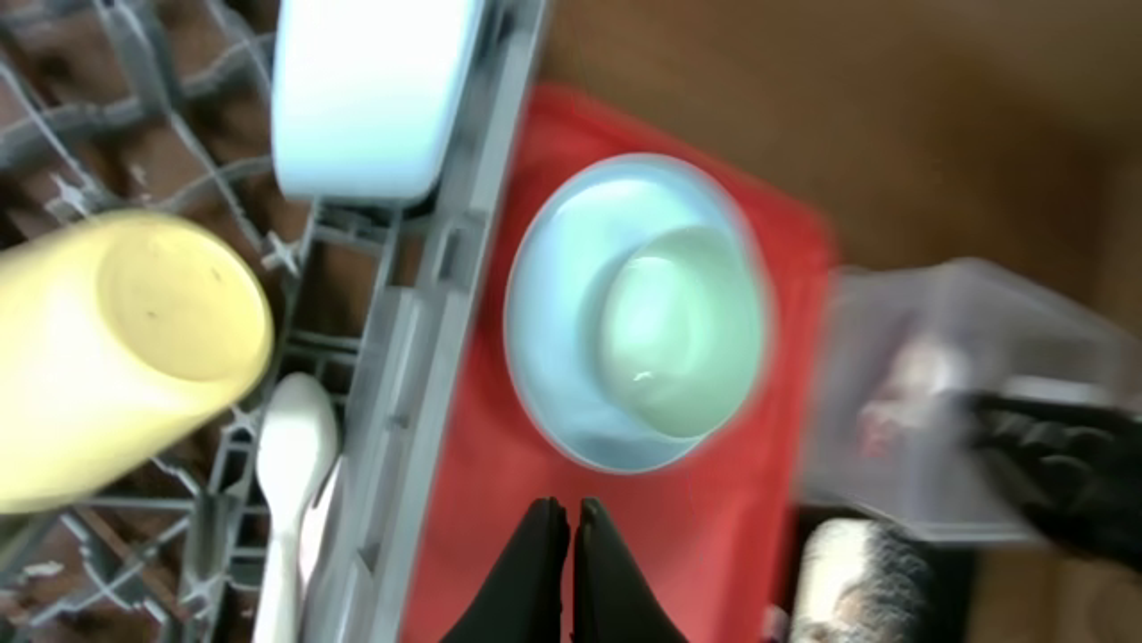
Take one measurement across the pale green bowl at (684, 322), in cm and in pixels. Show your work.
True span ≈ 11.2 cm
Edges: (627, 407), (746, 251)
Span in pixels = √((746 - 627)² + (407 - 251)²) = 196 px
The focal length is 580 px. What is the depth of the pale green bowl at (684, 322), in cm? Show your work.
Depth = focal length · true span / span in pixels = 580 · 11.2 / 196 = 33.1 cm
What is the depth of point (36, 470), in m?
0.15
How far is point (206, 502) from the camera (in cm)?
23.6
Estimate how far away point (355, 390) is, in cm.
25.5
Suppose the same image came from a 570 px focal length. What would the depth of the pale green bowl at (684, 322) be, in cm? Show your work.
Depth = focal length · true span / span in pixels = 570 · 11.2 / 196 = 32.6 cm
